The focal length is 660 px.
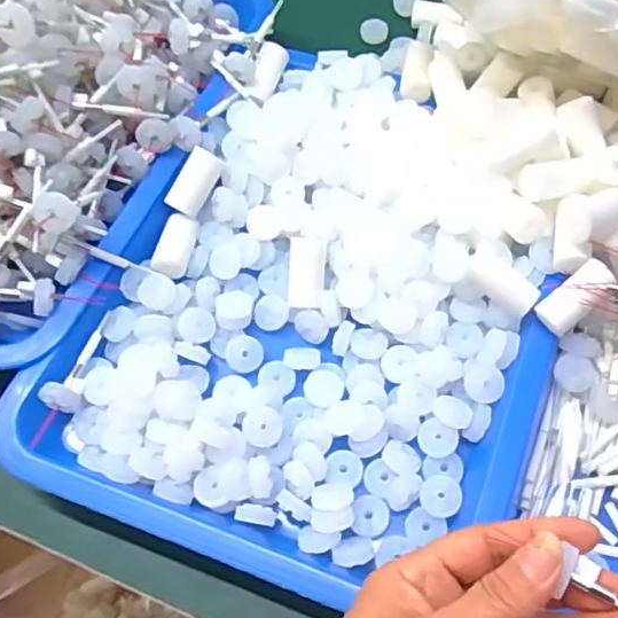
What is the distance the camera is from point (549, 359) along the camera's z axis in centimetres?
33.5

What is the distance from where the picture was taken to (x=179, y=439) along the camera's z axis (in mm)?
334

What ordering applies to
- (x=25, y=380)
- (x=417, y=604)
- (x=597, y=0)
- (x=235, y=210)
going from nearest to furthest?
1. (x=417, y=604)
2. (x=597, y=0)
3. (x=25, y=380)
4. (x=235, y=210)

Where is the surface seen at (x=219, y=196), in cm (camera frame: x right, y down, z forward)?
(-5.4, -6.9, 41.3)

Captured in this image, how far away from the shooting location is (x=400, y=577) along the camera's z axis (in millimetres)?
245

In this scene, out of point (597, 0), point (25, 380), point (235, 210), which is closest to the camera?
point (597, 0)

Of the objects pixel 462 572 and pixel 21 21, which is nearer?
pixel 462 572

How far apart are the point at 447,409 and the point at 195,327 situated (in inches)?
5.94

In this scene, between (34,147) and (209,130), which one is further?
(209,130)

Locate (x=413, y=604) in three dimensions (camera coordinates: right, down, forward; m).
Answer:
(0.038, 0.108, 0.232)

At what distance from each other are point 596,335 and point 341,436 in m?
0.149

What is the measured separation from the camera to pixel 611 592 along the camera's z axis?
227 millimetres

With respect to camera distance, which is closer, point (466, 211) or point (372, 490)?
point (372, 490)

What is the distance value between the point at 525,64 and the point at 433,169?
101mm

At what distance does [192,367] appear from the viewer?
375 millimetres

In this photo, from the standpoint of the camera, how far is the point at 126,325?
1.266 feet

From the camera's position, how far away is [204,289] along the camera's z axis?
39.6 centimetres

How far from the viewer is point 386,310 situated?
364 mm

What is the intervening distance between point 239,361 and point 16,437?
0.388 feet

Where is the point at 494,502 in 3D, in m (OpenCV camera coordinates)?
(0.087, 0.091, 0.298)

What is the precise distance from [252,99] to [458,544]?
1.037 feet

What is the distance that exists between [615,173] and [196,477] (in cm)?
26.6

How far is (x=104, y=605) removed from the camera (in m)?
0.630
